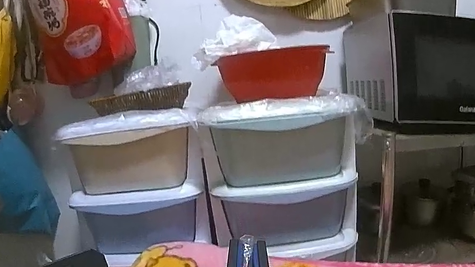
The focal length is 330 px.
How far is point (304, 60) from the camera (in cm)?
68.4
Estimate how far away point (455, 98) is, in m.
0.64
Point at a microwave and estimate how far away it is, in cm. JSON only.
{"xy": [424, 69], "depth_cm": 63.6}
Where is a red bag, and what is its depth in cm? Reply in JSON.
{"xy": [77, 5], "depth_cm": 67.5}
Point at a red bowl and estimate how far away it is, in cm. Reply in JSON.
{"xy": [286, 71], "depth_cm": 69.1}
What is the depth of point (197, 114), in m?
0.74
